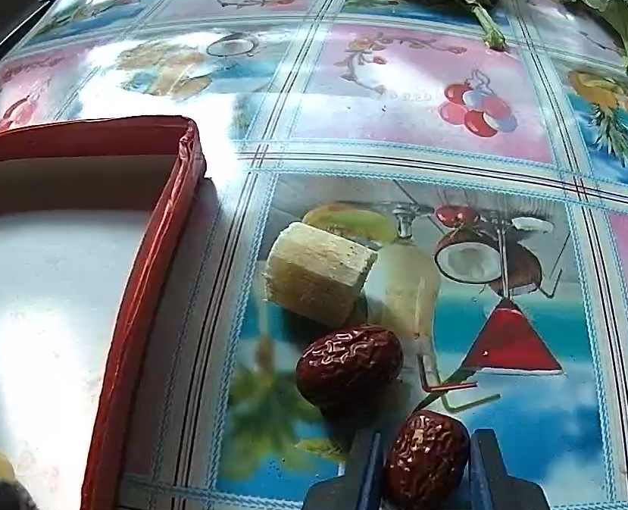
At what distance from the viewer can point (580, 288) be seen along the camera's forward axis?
156 mm

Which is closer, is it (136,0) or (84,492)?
(84,492)

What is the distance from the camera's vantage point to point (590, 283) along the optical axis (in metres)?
0.157

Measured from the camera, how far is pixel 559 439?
123 mm

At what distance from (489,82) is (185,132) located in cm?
16.6

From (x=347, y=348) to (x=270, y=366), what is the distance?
3.0 centimetres

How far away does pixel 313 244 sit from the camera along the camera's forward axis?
142mm

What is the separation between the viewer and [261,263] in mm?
170

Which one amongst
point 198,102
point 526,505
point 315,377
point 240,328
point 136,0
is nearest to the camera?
point 526,505

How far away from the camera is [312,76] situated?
24.4 cm

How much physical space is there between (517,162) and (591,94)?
103 millimetres

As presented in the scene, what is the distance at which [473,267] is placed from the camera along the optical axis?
0.164 meters

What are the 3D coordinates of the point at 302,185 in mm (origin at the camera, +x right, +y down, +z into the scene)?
(-5, -29, 192)

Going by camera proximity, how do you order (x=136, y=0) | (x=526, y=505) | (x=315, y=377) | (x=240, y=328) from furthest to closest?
(x=136, y=0) → (x=240, y=328) → (x=315, y=377) → (x=526, y=505)

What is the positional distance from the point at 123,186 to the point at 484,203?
154mm

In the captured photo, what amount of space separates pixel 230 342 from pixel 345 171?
87 millimetres

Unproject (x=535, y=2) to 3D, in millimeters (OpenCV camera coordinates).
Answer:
(169, -222, 322)

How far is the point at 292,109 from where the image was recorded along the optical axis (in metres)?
0.225

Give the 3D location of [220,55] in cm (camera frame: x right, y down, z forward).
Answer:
(-6.3, -12.2, 26.7)

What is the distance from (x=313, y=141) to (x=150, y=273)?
0.104 meters

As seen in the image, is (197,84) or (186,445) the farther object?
(197,84)

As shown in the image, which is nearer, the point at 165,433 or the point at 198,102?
the point at 165,433

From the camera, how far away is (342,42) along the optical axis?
268 millimetres
